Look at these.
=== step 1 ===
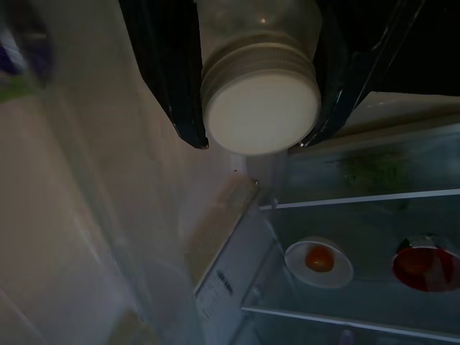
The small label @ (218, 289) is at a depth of 46.0 cm.
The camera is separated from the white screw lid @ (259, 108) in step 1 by 8.0 cm.
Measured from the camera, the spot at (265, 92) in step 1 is 7.6 cm away.
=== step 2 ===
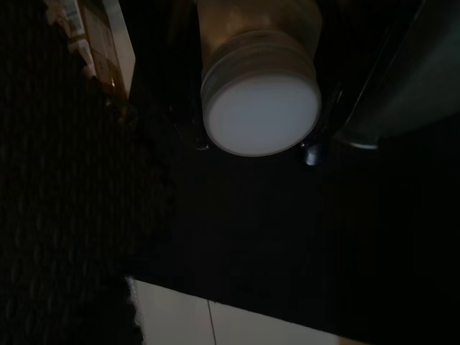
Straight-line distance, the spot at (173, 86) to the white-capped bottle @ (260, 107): 2.3 cm.
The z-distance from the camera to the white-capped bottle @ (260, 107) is 7.2 cm.
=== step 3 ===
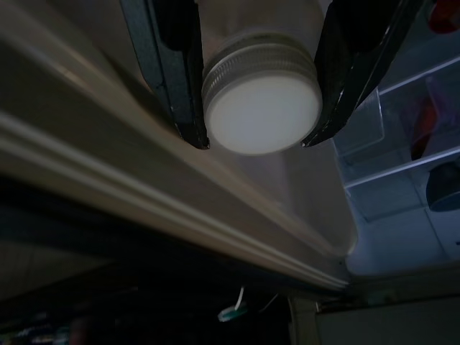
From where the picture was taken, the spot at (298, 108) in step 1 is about 8.1 cm away.
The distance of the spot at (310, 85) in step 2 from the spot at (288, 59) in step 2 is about 0.8 cm.
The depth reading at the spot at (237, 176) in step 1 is 55.4 cm.
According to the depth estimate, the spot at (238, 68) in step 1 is 7.5 cm from the camera.
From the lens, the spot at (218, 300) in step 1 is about 46.0 cm away.
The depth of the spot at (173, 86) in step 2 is 7.2 cm.
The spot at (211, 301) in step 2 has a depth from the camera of 70.1 cm.
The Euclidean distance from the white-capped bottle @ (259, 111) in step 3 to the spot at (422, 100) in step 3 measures 59.7 cm.
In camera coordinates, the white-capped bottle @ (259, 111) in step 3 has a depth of 8.3 cm.
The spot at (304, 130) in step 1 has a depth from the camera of 8.7 cm.
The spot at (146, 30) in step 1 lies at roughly 6.2 cm from the camera.
